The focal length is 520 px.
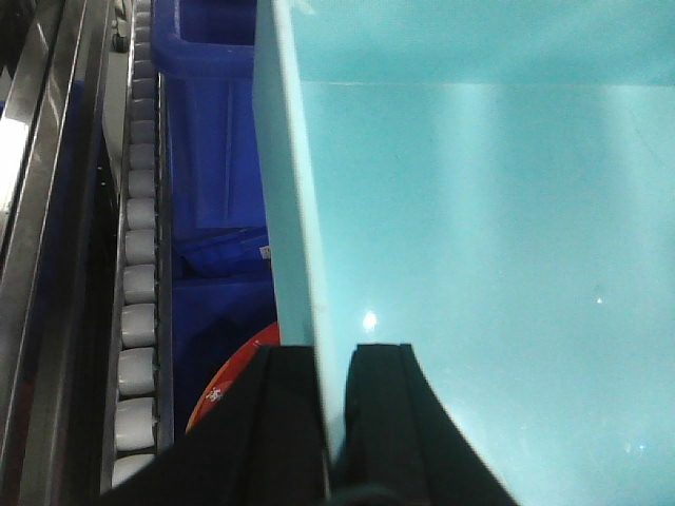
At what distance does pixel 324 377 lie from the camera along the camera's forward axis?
9.8 cm

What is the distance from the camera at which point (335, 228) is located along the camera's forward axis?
221 mm

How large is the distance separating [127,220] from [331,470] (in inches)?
16.44

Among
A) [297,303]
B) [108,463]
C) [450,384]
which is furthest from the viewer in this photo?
[108,463]

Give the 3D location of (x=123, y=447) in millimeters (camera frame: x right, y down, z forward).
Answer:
(-133, 144, 347)

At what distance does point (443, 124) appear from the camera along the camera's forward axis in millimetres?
240

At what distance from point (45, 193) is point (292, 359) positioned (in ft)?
1.235

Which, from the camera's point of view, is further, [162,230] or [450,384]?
[162,230]

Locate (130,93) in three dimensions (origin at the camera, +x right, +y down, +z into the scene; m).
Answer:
(-0.212, -0.149, 0.569)

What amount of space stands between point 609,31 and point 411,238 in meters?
0.127

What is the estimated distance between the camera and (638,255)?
0.246 meters

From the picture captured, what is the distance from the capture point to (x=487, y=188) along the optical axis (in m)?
0.237

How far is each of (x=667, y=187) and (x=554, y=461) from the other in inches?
5.66

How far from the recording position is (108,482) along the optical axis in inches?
13.34

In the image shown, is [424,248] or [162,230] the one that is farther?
[162,230]

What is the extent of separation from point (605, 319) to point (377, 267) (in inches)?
4.29

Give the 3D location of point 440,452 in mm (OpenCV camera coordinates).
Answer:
(17, 33, 77)

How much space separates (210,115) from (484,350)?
0.235 m

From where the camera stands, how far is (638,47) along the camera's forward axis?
242mm

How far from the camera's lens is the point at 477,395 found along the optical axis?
0.694ft

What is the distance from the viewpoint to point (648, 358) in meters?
0.237

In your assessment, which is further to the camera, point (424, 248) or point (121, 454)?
point (121, 454)

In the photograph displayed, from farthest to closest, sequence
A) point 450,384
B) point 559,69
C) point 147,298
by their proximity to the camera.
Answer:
point 147,298
point 559,69
point 450,384
